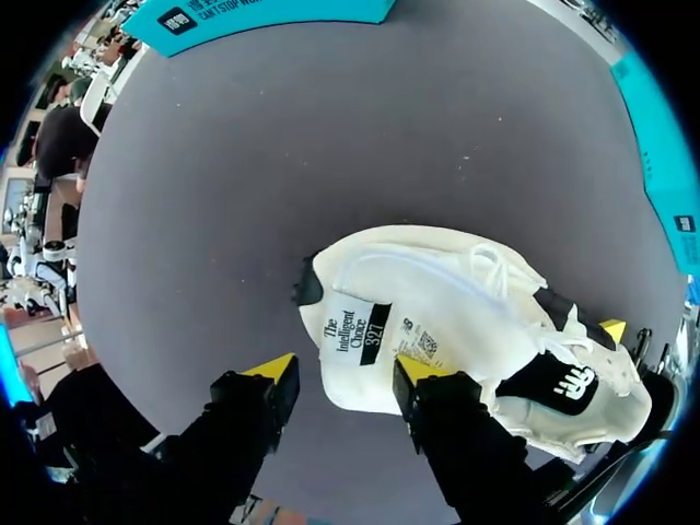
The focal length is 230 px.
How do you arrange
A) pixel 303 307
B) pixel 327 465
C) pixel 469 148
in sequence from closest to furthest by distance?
pixel 303 307 < pixel 469 148 < pixel 327 465

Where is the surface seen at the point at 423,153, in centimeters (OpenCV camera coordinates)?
(5.3, -7.9, 14.0)

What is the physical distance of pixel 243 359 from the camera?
17.6 cm

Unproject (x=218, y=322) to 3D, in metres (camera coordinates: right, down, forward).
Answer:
(-0.114, 0.048, 0.177)

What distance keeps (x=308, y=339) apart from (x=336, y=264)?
8.7 centimetres

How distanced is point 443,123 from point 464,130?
0.055 feet

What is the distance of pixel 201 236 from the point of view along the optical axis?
0.172 m

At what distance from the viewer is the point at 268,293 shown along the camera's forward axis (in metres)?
0.166

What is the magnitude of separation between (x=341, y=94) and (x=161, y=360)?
0.342 metres

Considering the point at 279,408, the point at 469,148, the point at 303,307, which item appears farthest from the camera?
the point at 469,148

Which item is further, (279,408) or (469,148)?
(469,148)

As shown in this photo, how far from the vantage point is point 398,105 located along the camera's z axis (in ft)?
0.454

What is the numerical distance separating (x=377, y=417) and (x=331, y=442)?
5.7cm

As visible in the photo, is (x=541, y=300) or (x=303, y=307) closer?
(x=303, y=307)

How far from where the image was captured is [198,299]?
0.586 ft

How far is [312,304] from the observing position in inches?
4.12

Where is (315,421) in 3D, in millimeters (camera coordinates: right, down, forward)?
(-29, 137, 172)

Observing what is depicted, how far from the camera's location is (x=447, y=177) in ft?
0.458

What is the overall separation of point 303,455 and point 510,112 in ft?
1.240

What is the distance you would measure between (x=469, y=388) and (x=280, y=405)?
0.252 feet

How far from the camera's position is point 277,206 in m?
0.159

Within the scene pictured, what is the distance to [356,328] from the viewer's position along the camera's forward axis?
10.3 cm

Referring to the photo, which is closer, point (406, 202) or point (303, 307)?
point (303, 307)
